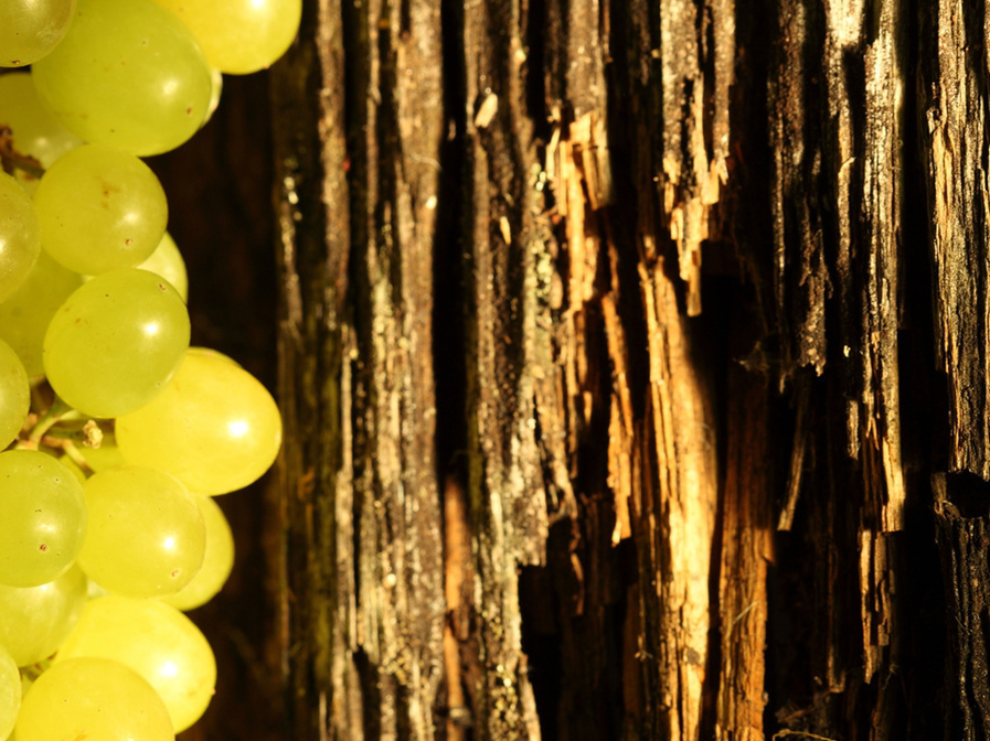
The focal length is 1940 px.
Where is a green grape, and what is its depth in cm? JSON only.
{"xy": [128, 76], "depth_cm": 22.3}
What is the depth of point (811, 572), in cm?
23.2
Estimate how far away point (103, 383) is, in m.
0.217
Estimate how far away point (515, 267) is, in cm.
24.5
